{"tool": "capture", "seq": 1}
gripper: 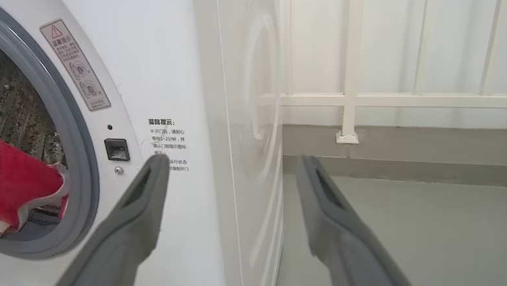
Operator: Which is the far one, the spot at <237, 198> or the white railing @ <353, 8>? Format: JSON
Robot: {"result": "white railing @ <353, 8>"}
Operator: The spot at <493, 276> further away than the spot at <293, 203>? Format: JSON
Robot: {"result": false}
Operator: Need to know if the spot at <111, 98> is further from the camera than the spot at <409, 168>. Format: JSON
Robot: {"result": false}
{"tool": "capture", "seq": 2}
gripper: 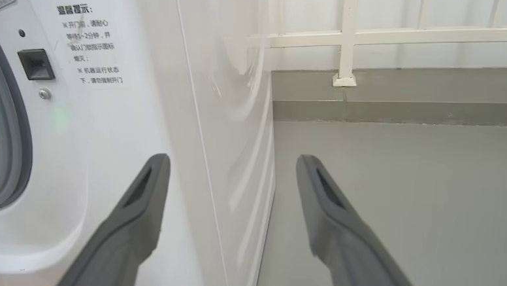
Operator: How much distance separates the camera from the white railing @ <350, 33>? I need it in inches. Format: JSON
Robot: {"result_in": 43.4}
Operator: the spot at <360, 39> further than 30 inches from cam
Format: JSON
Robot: {"result": true}
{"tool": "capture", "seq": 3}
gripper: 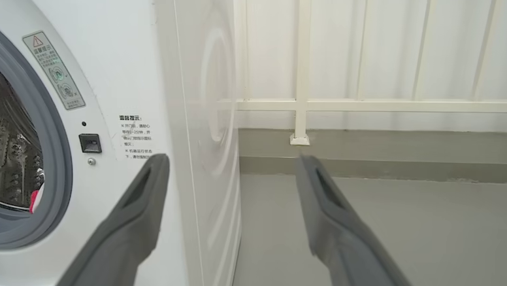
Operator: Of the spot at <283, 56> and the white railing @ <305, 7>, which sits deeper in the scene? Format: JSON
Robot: {"result": "spot at <283, 56>"}
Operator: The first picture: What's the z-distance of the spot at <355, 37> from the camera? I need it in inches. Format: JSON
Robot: {"result_in": 43.7}
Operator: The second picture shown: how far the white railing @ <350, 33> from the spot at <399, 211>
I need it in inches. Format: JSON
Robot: {"result_in": 24.9}
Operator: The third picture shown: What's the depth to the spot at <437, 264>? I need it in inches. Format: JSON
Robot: {"result_in": 32.9}
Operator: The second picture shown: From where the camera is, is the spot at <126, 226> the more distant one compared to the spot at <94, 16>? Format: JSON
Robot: {"result": false}
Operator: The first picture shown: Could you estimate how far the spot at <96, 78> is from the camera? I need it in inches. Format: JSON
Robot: {"result_in": 10.5}
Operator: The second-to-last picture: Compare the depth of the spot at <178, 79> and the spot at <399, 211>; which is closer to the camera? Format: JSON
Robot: {"result": "spot at <178, 79>"}
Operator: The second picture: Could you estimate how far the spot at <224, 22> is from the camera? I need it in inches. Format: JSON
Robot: {"result_in": 12.5}
